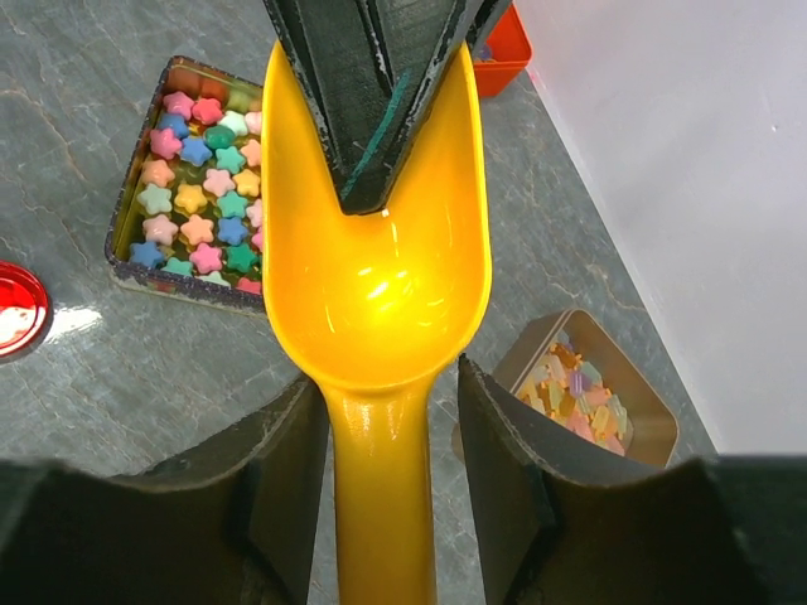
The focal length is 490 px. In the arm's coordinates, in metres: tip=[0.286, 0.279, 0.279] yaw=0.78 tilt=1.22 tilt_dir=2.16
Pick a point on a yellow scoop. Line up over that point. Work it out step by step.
Yellow scoop: pixel (376, 296)
Spot straight below the gripper: (394, 372)
Error right in the picture ≈ -0.009 m
Error up in the picture ≈ 0.020 m
Picture right, in the arm's axes = (cos(yaw), sin(yaw)) = (cos(0.78), sin(0.78)) = (0.711, 0.703)
Picture up, in the arm's axes = (-sin(yaw), cos(yaw)) = (-0.703, 0.711)
Move = error right · picture right + error up · picture up = -0.009 · (0.711, 0.703) + 0.020 · (-0.703, 0.711) = (-0.020, 0.008) m
Goal = tip + move = (0.286, 0.279) + (-0.020, 0.008) = (0.266, 0.287) m
Distance to move = √((-0.020)² + 0.008²) = 0.022 m
Lined up already (within 0.02 m)? 0.022 ≥ 0.02, so no
